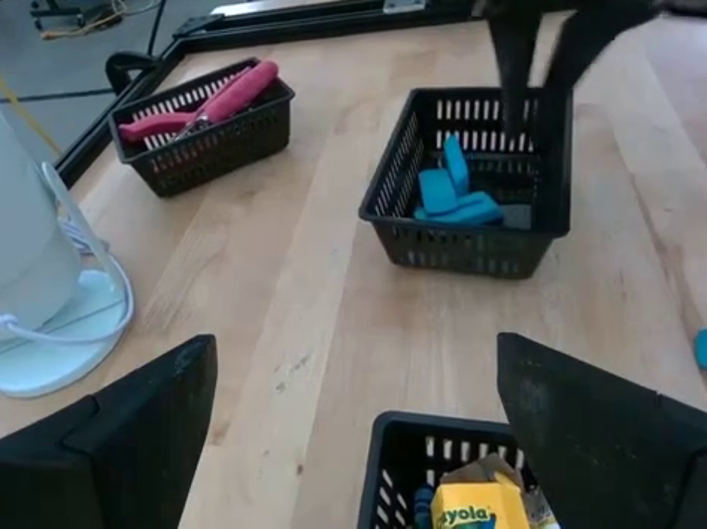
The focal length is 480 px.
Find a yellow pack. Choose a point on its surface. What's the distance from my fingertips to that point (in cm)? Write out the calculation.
Where the fingertips would meet: at (352, 350), depth ≈ 11.0 cm
Yellow pack: at (475, 505), depth ≈ 17.4 cm
Ahead = object depth − fingertip depth = 17.4 − 11.0 = 6.4 cm
Right of the fingertips ≈ 5.0 cm
Down from the fingertips ≈ 6.8 cm
Distance = √(ahead² + right² + down²) = √(6.4² + 5.0² + 6.8²) = 10.6 cm
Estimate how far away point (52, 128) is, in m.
2.929
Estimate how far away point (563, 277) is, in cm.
30.0
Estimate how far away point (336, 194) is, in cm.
40.5
